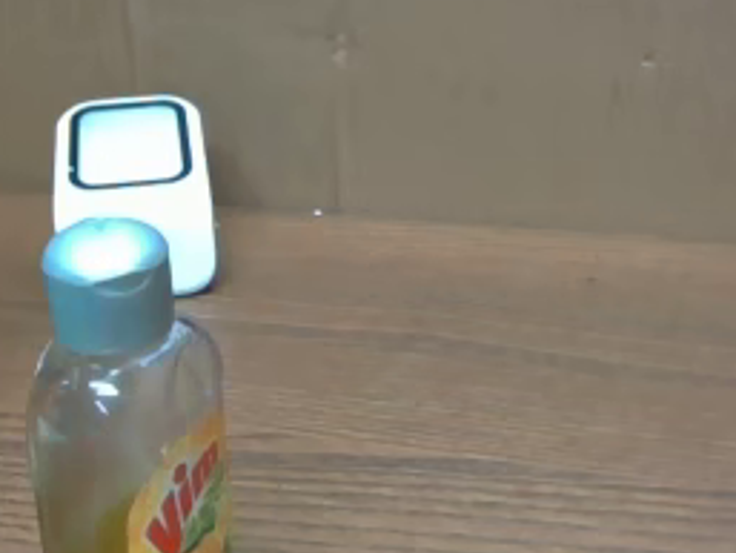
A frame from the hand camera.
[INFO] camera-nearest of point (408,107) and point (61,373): Point (61,373).
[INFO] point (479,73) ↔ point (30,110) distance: 0.332 m.
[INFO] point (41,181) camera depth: 0.700 m.
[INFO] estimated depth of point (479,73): 0.594 m.
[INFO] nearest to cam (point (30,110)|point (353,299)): Point (353,299).
